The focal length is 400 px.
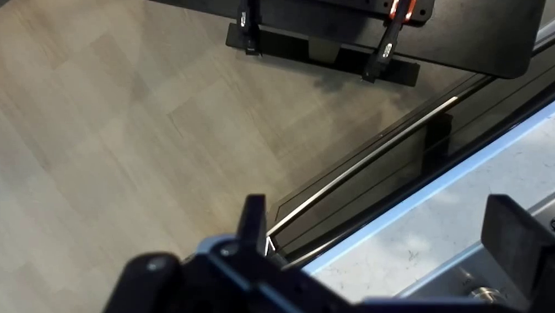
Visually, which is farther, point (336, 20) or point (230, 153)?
point (230, 153)

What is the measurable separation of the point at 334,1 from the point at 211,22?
859 millimetres

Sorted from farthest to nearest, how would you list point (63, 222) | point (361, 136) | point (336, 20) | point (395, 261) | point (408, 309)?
1. point (63, 222)
2. point (361, 136)
3. point (336, 20)
4. point (395, 261)
5. point (408, 309)

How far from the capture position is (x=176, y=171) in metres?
1.385

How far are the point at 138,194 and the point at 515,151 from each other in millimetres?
1235

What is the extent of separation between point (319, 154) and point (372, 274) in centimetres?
93.1

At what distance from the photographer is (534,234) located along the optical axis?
0.122m

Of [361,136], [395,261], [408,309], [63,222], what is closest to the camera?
[408,309]

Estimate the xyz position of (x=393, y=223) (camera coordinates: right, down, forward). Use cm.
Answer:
(12.2, 7.0, 41.9)

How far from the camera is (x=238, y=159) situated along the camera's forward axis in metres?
1.364

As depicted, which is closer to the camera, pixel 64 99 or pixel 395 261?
pixel 395 261

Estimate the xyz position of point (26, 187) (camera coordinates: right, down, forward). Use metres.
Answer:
(-0.862, 0.109, 1.435)

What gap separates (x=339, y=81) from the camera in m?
1.316

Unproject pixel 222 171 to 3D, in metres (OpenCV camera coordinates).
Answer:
(-0.185, 0.052, 1.372)

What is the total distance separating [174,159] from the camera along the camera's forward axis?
1.382m

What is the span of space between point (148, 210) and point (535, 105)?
4.034 ft

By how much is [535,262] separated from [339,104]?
48.23 inches

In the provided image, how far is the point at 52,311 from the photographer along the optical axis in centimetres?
145.7

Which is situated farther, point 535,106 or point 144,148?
point 144,148

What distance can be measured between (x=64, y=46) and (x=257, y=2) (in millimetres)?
1076

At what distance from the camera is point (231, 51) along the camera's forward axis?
1.331 m

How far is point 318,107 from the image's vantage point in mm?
1329

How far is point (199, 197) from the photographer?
138.6cm
